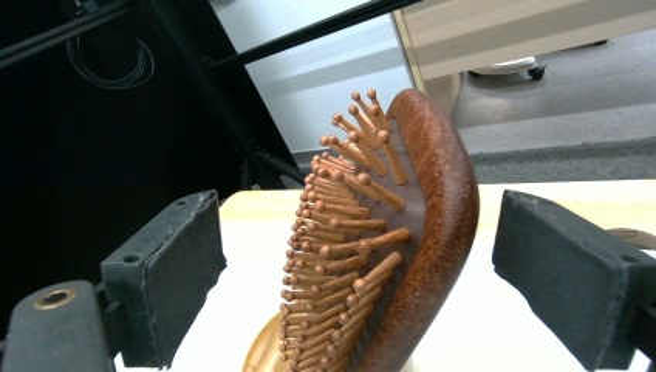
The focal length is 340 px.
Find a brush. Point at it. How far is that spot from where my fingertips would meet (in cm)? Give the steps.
Where the fingertips would meet: pixel (353, 205), depth ≈ 11.2 cm
Brush: pixel (384, 227), depth ≈ 7.8 cm
Forward = object depth - fingertip depth = 7.8 - 11.2 = -3.4 cm
Right of the fingertips ≈ 0.4 cm
Down from the fingertips ≈ 0.3 cm
Distance = sqrt(forward^2 + right^2 + down^2) = sqrt((-3.4)^2 + 0.4^2 + 0.3^2) = 3.4 cm
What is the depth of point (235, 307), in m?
0.364
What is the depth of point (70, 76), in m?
1.114
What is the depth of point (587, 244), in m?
0.067
